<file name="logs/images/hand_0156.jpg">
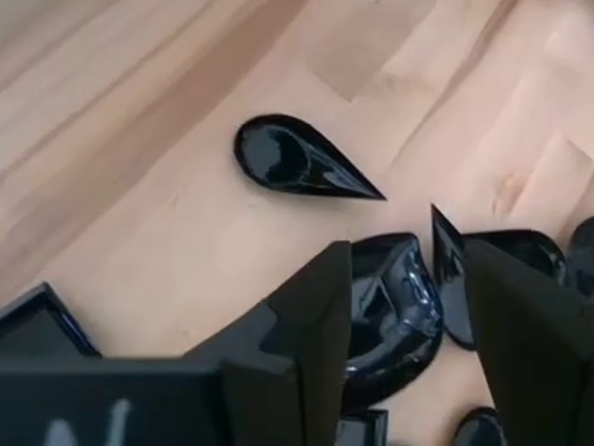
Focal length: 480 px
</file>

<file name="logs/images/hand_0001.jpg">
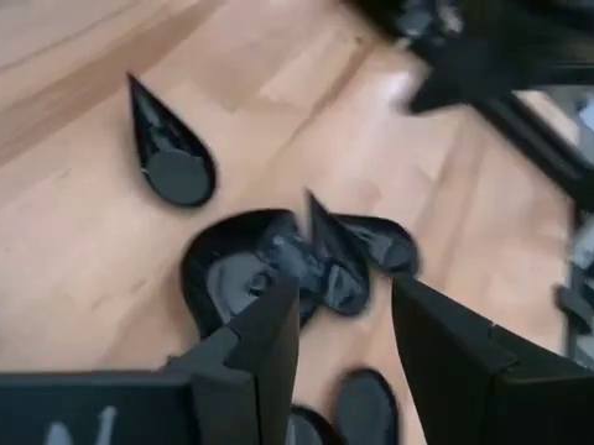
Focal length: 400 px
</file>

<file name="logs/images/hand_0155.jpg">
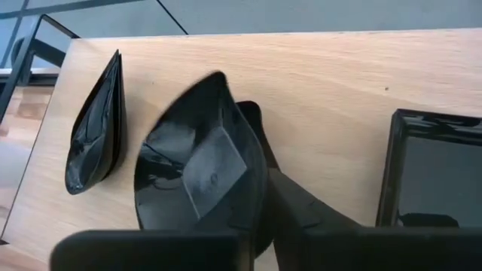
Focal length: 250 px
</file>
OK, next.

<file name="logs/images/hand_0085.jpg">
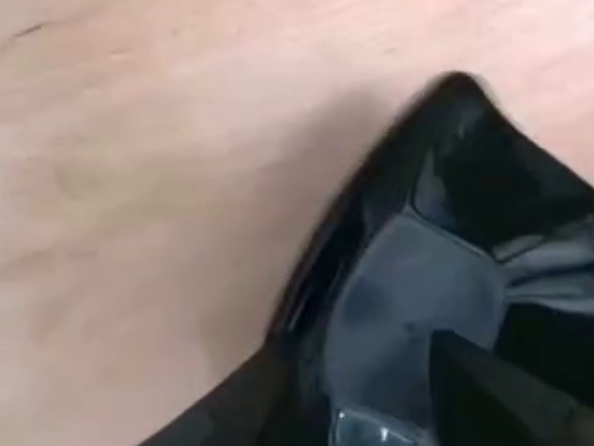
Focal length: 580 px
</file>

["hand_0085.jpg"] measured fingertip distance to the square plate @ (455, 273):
0.023 m
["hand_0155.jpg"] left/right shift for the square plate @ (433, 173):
0.076 m right
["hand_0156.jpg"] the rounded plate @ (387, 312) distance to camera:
0.277 m
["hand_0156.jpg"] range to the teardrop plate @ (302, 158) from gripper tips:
0.197 m
